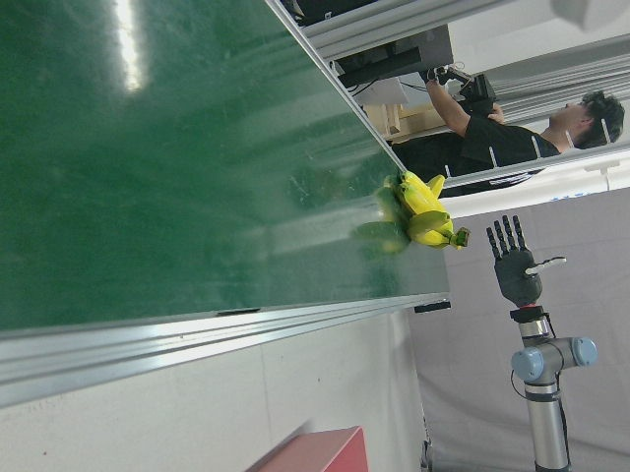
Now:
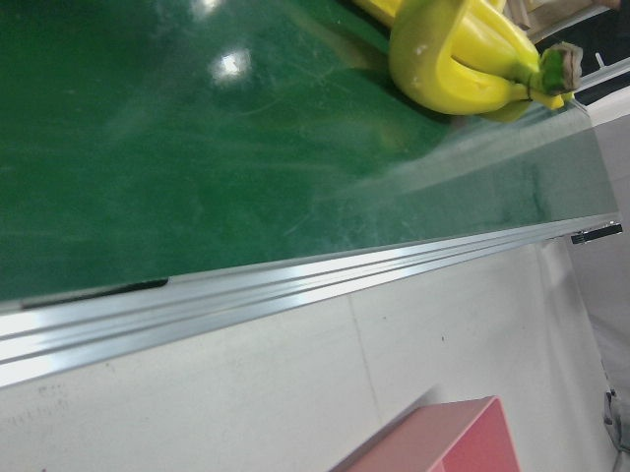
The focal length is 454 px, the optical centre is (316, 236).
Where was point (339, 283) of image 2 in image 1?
[318, 324]
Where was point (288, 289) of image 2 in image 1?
[301, 324]
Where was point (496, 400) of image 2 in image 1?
[360, 429]
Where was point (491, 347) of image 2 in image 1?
[350, 391]
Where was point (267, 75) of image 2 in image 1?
[296, 187]
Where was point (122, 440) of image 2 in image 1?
[100, 434]
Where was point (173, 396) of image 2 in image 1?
[136, 403]
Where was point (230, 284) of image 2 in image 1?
[282, 317]
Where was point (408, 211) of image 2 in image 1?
[347, 280]
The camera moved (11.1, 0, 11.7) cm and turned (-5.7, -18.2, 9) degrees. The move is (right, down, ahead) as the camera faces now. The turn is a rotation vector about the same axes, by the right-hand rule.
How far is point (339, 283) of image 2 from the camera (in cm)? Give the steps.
Match in image 1: (318, 324)
Lens distortion: small
Corrected for the turn = (318, 324) rotated by (5.7, 18.2, -9) degrees = (477, 268)
Disparity in x = 477 - 339 = 138 px
Pixels from centre = 477 - 316 = 161 px
Depth = (focal length * move right - pixels from centre * move ahead) / disparity = (454 * 11.1 - 161 * 11.7) / 138 = (5039.4 - 1883.7) / 138 = 3155.7 / 138 = 22.9 cm
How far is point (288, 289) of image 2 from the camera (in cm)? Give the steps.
Match in image 1: (301, 324)
Lens distortion: small
Corrected for the turn = (301, 324) rotated by (5.7, 18.2, -9) degrees = (459, 270)
Disparity in x = 459 - 288 = 171 px
Pixels from centre = 459 - 316 = 143 px
Depth = (focal length * move right - pixels from centre * move ahead) / disparity = (454 * 11.1 - 143 * 11.7) / 171 = (5039.4 - 1673.1) / 171 = 3366.3 / 171 = 19.7 cm
